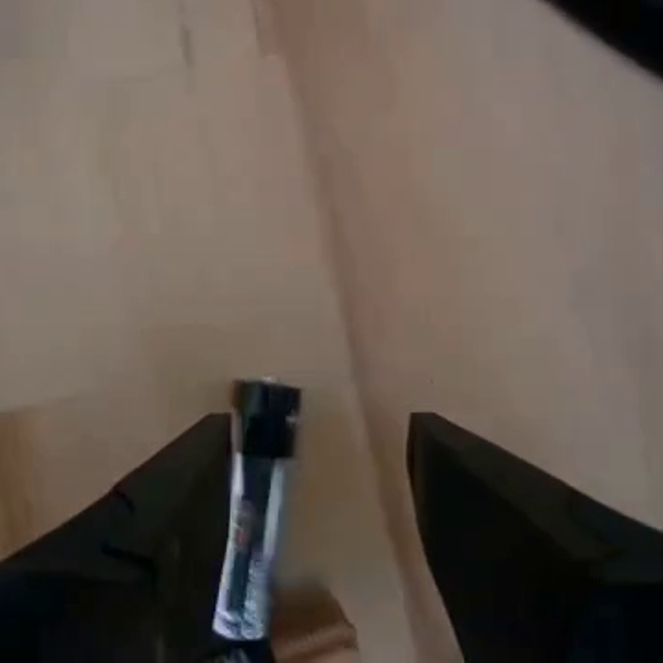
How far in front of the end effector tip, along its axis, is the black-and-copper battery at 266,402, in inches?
0.3 inches from the fingertips.
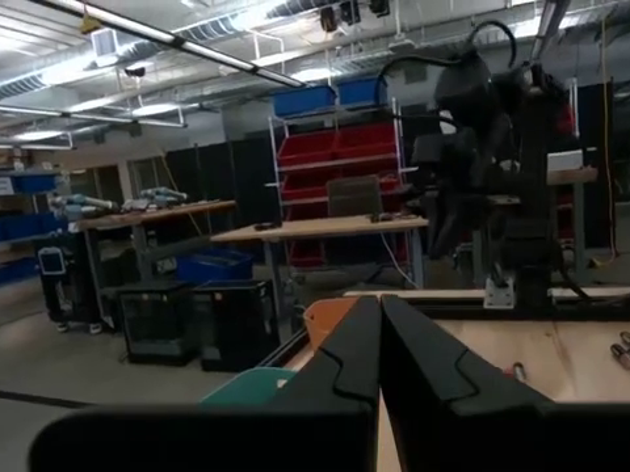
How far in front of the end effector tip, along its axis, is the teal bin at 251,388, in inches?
12.1 inches from the fingertips.
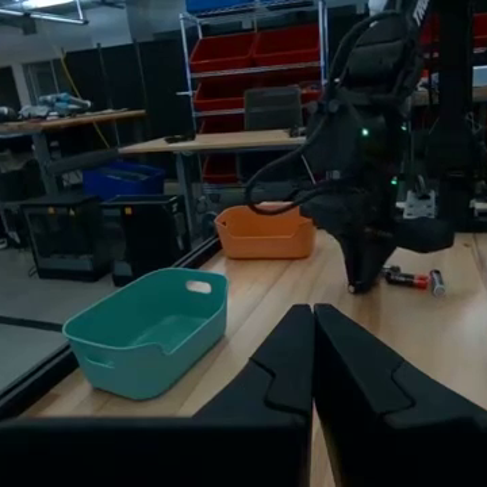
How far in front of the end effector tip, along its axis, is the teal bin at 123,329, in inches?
11.7 inches from the fingertips.
